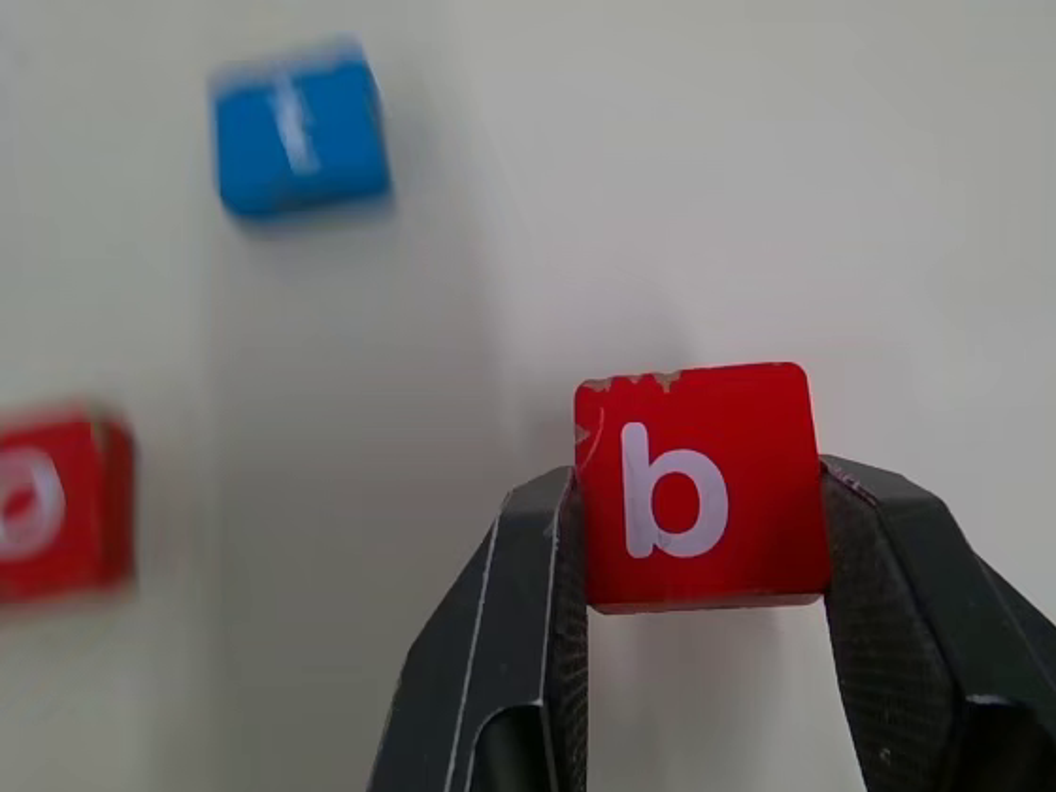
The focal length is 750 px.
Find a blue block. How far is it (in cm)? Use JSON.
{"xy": [298, 140], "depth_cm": 13.8}
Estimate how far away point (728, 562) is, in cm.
9.5
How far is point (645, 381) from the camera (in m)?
0.101
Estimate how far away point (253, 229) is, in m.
0.146
